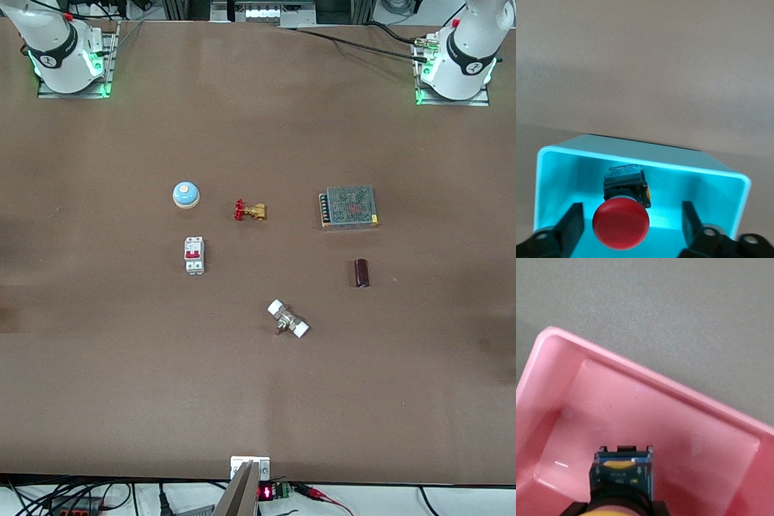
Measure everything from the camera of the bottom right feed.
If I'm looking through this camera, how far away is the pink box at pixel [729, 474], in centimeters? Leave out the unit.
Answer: 22.6
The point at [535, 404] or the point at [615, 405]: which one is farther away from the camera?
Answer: point at [615, 405]
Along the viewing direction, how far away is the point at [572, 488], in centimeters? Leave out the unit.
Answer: 22.8
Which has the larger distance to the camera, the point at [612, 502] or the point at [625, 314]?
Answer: point at [625, 314]
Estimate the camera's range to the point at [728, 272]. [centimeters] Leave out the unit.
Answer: 21.9
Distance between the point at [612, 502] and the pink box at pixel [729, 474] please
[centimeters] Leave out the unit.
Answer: 11.8
